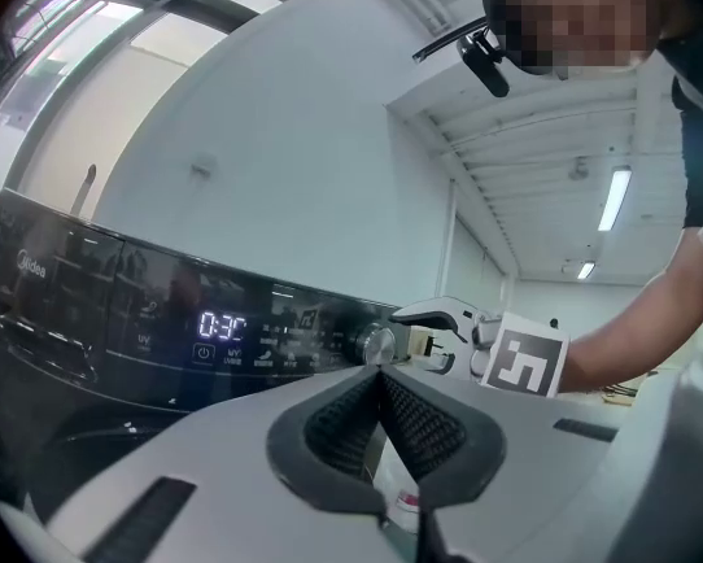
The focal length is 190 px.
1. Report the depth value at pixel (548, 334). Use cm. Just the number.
11
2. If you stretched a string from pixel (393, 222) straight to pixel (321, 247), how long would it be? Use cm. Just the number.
63
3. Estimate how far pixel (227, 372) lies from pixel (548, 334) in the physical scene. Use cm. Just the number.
27
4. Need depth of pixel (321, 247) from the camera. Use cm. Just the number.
107
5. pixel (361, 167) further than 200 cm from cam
Nope.
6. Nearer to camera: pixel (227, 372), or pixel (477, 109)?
pixel (227, 372)
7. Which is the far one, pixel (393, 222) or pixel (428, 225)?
pixel (428, 225)
